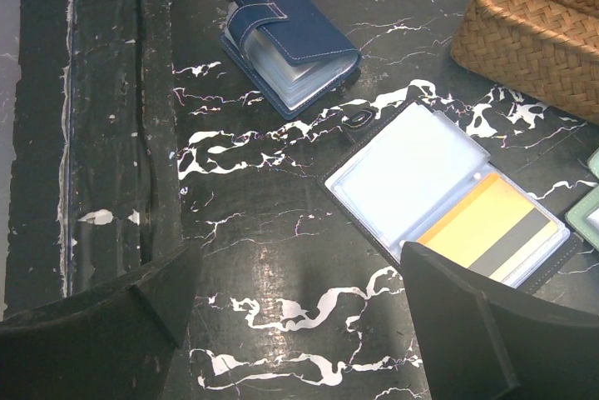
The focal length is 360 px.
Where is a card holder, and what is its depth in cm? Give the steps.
Location: (413, 183)
Opposite edges: (364, 137), (520, 284)
Size in pixels = sqrt((520 - 364)**2 + (284 - 137)**2) = 214 px
Actual size ~ 14.6 cm
Distance from the camera = focal length * actual size / size in pixels = 360 * 14.6 / 214 = 24.6 cm
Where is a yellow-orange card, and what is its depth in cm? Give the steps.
Location: (492, 231)
Opposite edges: (459, 202), (517, 266)
Size in pixels = sqrt((517 - 459)**2 + (266 - 202)**2) = 86 px
Actual size ~ 5.5 cm
Distance from the camera = focal length * actual size / size in pixels = 360 * 5.5 / 86 = 23.0 cm
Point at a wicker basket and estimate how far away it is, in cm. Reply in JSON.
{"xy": [572, 54], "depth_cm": 21.4}
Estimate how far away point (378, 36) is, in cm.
29.9
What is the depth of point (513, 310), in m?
0.075
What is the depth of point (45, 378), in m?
0.060
